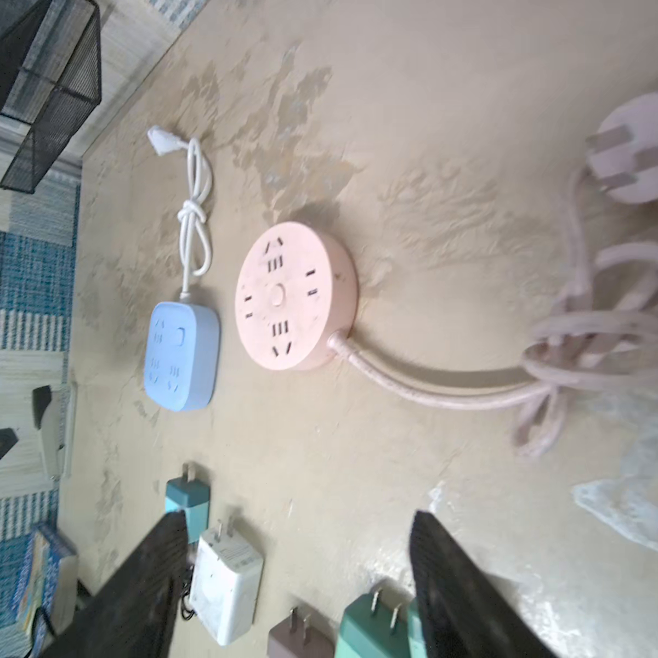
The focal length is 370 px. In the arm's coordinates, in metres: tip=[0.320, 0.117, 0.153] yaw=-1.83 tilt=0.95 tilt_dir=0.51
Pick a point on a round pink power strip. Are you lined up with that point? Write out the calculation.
Round pink power strip: pixel (299, 286)
Where the gripper would land if lowered vertically: (483, 465)
Offset right in the image: about -0.103 m
Offset up in the image: about 0.101 m
Image right, in the arm's axes = (cos(yaw), sin(yaw)) = (cos(-1.83), sin(-1.83)) = (-0.256, -0.967)
Image up, in the arm's axes = (-sin(yaw), cos(yaw)) = (0.967, -0.256)
Move = offset right * image right + offset up * image up = -0.103 * (-0.256, -0.967) + 0.101 * (0.967, -0.256) = (0.124, 0.074) m
Goal = tip + move = (0.320, 0.117) + (0.124, 0.074) = (0.444, 0.191) m
Distance to move = sqrt(0.124^2 + 0.074^2) = 0.144 m
Lined up (within 0.02 m)? 0.144 >= 0.02, so no
